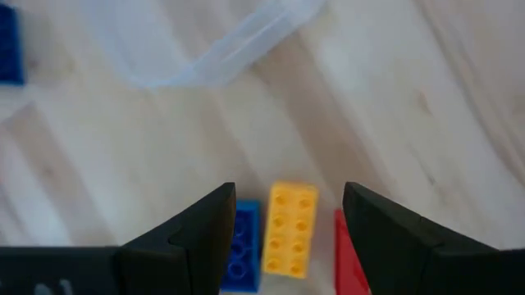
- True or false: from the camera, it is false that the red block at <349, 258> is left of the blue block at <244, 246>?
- True.
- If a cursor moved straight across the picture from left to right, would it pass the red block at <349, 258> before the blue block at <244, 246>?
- No.
